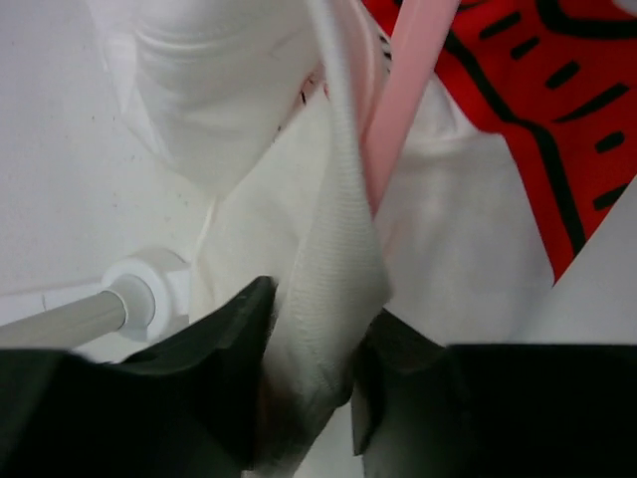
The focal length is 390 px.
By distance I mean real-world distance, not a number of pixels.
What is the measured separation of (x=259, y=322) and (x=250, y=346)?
0.46 inches

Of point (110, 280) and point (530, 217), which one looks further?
point (110, 280)

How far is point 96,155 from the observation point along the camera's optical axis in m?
0.27

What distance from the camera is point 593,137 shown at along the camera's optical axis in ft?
0.55

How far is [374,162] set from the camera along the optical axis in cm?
9.9

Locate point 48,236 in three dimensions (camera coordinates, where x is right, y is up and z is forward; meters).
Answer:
(-0.207, 0.006, 0.292)

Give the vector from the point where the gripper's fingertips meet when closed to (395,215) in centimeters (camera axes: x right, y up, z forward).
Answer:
(4.5, 3.2, 5.7)

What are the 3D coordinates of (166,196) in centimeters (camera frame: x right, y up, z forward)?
(-10.1, 3.1, 25.3)

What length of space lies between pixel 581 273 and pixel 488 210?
54mm

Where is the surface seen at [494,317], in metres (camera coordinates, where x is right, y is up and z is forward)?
(0.092, -0.038, 0.205)

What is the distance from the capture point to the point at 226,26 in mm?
135

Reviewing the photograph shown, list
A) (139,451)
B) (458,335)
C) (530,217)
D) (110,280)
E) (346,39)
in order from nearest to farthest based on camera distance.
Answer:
(139,451) → (346,39) → (530,217) → (458,335) → (110,280)

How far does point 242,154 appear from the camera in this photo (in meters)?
0.19

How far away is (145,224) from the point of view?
0.860ft

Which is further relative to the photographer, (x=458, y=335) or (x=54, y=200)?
(x=54, y=200)

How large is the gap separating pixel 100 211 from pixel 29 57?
11.6 cm

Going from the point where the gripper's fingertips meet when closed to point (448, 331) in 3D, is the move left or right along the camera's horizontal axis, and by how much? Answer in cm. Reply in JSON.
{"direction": "right", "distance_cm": 7.6}

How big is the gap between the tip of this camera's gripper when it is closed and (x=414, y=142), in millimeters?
101

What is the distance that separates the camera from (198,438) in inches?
2.77

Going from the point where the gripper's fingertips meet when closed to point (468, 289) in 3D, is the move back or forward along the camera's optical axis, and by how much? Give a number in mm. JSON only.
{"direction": "forward", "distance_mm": 57}

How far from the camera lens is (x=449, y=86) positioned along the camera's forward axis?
18.4 cm

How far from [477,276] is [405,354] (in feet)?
0.47

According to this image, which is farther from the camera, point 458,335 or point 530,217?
point 458,335

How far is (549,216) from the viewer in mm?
185

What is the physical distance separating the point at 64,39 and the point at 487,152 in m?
0.28

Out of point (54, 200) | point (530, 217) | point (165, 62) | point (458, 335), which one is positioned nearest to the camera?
point (165, 62)
